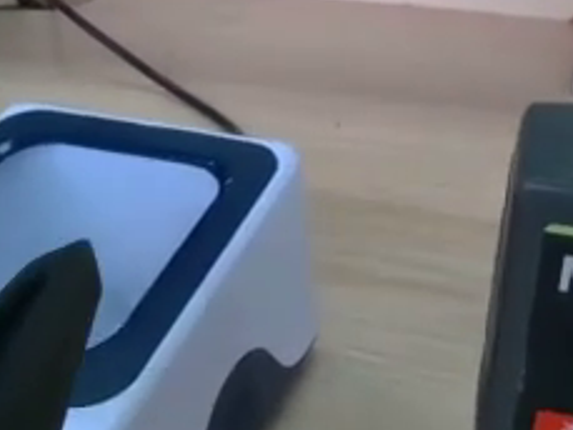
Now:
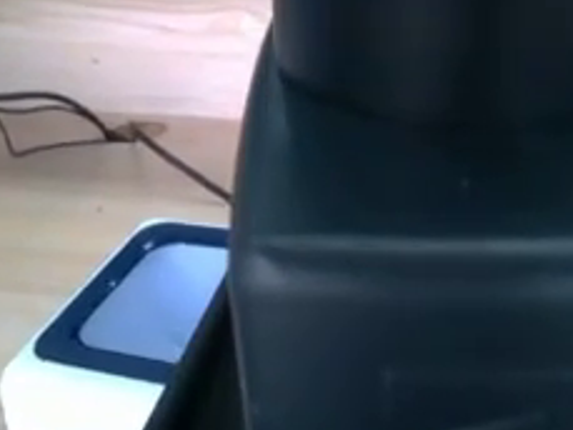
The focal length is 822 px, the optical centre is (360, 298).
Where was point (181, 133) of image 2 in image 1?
[113, 2]
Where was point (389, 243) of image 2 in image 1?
moved
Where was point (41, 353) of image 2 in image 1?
out of view
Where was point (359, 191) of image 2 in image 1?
on the gripper
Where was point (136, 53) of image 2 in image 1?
out of view
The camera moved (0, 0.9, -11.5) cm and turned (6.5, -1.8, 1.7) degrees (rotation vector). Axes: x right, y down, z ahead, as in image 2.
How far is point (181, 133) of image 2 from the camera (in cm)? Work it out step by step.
Same point in image 1: (113, 2)
Lens distortion: small
Corrected for the turn = (113, 2) rotated by (-6.5, 1.8, -1.7) degrees = (142, 112)
Shift in x = 142 - 181 = -39 px
Pixels from centre = 142 - 360 = -218 px
Depth = (focal length * move right - pixels from centre * move ahead) / shift = (822 * 0 - (-218) * (-11.5)) / (-39) = (0 - 2507) / (-39) = -2507 / (-39) = 64.3 cm
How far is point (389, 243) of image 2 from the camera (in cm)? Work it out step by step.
Same point in image 1: it moved, so can't triangulate
Estimated depth ≈ 5.3 cm
